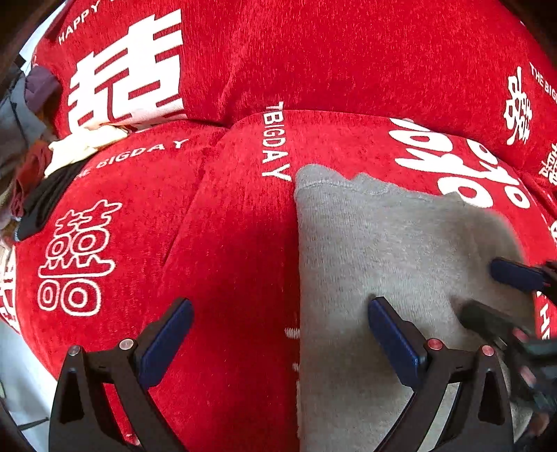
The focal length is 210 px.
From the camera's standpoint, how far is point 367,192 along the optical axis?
0.540ft

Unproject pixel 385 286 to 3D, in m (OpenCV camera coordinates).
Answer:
(0.060, 0.028, 0.110)

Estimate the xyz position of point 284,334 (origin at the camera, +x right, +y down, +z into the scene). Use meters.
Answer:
(0.004, 0.069, 0.141)

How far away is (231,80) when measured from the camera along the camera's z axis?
280 mm

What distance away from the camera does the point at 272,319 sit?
0.485ft

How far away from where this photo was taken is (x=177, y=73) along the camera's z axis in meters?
0.27

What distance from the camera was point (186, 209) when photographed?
0.25 m

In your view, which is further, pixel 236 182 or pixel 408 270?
pixel 236 182

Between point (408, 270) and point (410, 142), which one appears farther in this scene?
point (410, 142)

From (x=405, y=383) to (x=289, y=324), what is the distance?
9.5 cm

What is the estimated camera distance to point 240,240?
7.49 inches

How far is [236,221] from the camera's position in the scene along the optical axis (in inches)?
8.05

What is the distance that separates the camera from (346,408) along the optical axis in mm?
82

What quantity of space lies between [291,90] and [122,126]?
0.37 metres

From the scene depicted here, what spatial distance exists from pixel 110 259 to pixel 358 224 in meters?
0.26

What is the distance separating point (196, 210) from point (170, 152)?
0.15m

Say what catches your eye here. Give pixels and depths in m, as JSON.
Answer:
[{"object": "red seat cushion", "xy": [230, 243], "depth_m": 0.191}, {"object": "grey knit garment", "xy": [383, 250], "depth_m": 0.125}]

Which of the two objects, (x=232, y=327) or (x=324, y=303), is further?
(x=232, y=327)
